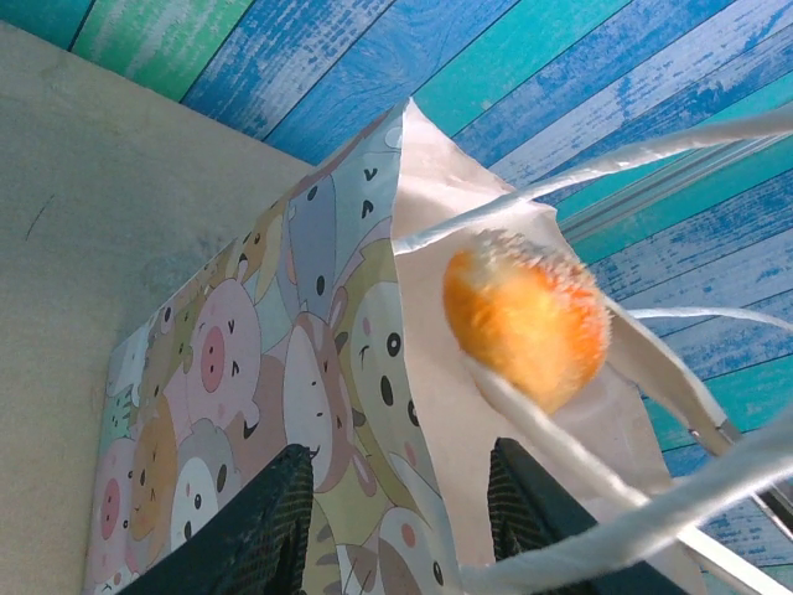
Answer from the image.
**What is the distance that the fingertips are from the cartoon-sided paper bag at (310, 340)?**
0.059 m from the fingertips.

